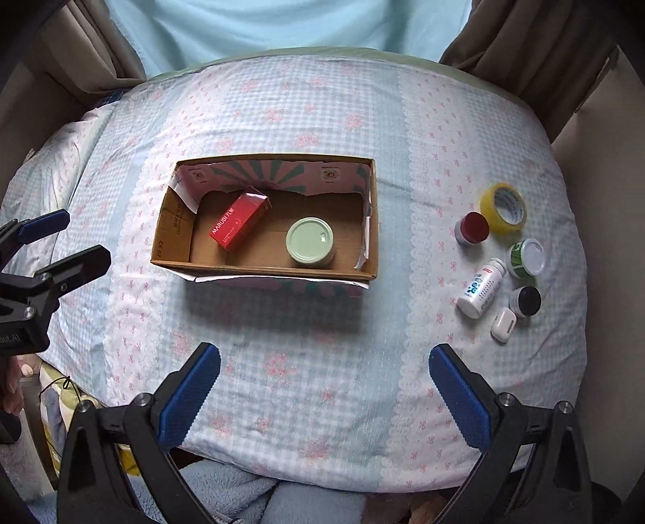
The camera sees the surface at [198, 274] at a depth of 0.302 metres.
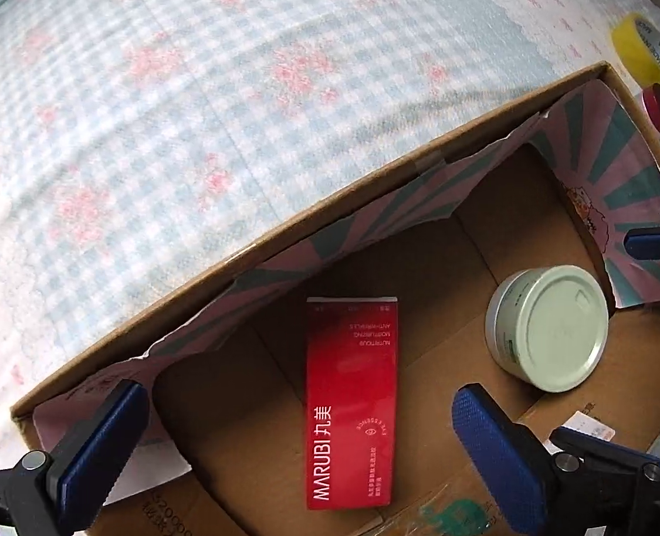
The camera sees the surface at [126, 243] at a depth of 0.190 metres.
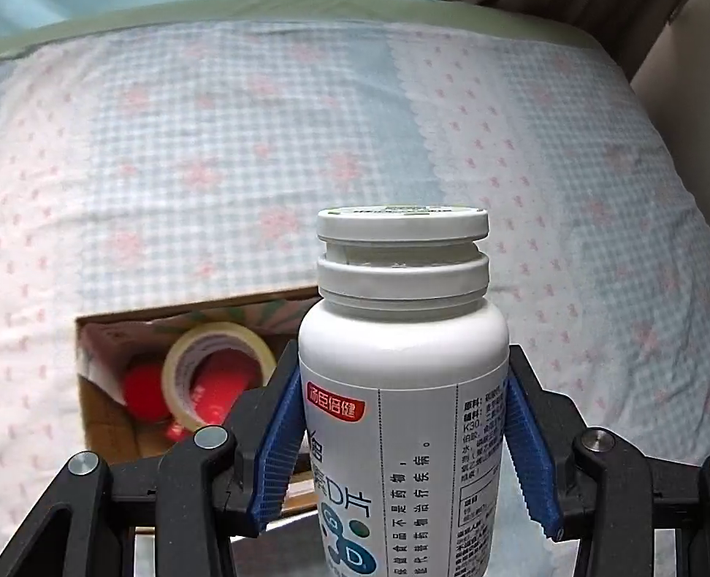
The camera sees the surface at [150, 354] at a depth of 0.398 metres.
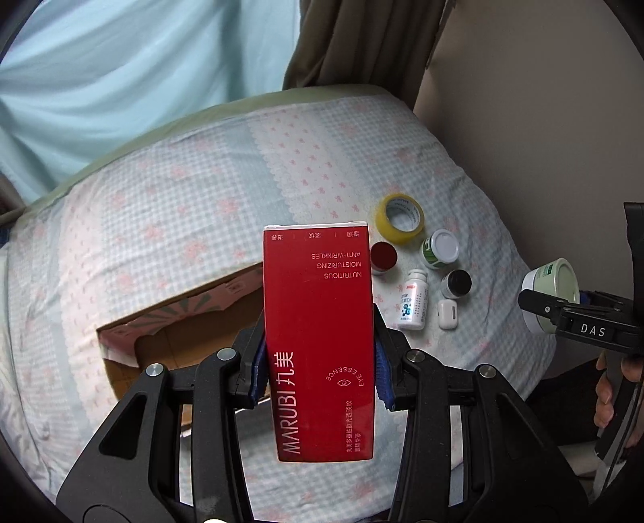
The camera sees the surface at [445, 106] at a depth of 0.706 metres.
